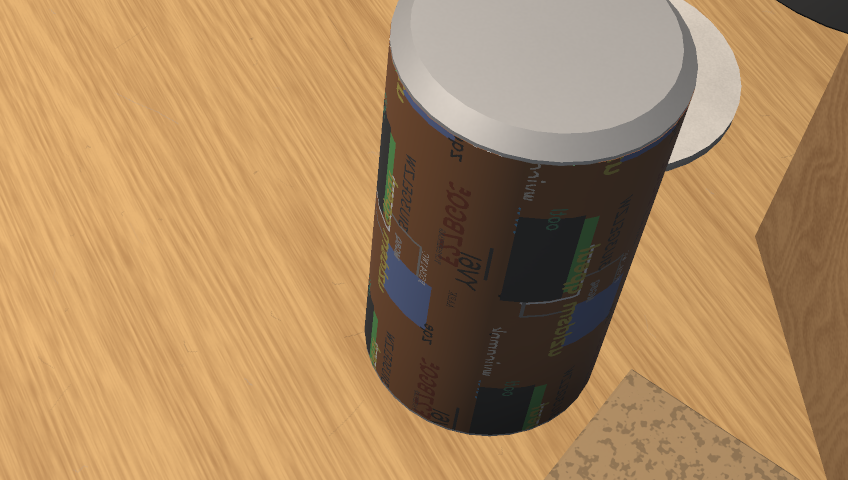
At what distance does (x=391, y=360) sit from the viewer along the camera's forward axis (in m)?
0.34

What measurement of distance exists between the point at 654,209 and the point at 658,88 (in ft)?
0.47

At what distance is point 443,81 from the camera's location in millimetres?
260

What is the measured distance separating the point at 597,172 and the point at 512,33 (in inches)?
1.39

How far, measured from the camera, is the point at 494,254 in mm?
282

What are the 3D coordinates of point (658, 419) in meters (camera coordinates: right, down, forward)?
(0.060, 0.046, 0.333)

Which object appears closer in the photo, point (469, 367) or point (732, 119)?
point (469, 367)

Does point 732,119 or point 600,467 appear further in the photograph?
point 732,119

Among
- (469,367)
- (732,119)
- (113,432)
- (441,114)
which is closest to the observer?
(441,114)

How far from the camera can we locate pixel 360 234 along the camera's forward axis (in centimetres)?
38.8

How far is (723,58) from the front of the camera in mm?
441

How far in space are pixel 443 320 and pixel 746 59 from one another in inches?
7.63

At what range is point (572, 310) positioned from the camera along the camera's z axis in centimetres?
30.3

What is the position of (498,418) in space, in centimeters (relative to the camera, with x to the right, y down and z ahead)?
(2.0, 4.7, 33.9)

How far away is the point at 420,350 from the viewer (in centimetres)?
32.4

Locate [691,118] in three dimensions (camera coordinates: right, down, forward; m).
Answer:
(0.088, -0.040, 0.423)

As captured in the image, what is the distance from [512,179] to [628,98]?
0.03 meters

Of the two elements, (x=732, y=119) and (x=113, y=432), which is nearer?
(x=113, y=432)

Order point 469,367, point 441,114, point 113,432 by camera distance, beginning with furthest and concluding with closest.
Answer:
point 113,432 → point 469,367 → point 441,114

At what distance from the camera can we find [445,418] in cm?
34.2

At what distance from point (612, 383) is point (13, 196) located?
0.607 ft

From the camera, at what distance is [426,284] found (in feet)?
0.99

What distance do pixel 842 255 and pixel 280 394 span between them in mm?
155
